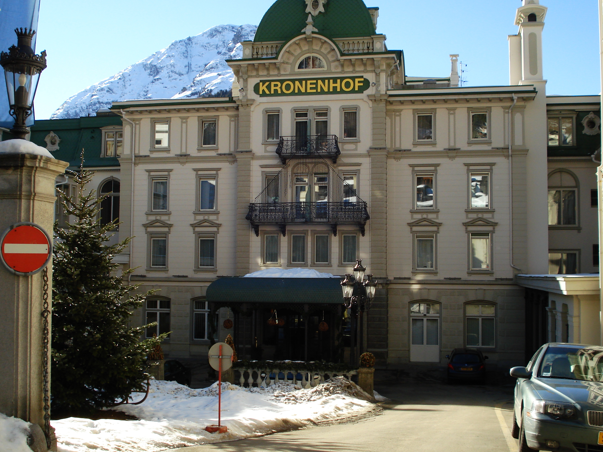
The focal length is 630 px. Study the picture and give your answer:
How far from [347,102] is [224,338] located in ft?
46.3

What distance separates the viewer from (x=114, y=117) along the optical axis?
125ft

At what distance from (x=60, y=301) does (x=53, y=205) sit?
680 centimetres

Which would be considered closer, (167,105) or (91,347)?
(91,347)

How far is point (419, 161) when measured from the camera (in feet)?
107

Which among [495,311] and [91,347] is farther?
[495,311]

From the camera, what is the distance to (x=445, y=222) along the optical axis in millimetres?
32188

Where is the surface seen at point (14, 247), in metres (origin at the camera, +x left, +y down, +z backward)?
(3.37, 0.25, -7.34)

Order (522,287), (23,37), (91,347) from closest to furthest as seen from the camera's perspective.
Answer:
(23,37)
(91,347)
(522,287)

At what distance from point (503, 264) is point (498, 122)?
23.8 ft

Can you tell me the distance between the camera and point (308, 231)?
3257cm

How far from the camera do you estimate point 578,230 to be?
1292 inches

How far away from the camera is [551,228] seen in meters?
33.0

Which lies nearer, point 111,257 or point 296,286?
point 111,257

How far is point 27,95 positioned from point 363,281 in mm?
15094

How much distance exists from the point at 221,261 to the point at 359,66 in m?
12.7

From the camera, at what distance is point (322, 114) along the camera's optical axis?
32.9m

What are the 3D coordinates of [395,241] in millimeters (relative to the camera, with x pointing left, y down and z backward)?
(-4864, 824, -32496)

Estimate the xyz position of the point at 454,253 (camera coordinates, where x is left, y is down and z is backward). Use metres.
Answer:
(-7.82, 1.42, -32.08)

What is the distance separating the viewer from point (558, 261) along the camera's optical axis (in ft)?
108

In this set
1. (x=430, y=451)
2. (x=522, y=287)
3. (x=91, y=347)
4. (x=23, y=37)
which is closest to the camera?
(x=23, y=37)

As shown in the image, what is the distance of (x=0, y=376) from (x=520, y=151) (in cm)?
2884

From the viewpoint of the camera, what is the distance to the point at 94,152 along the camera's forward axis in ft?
125
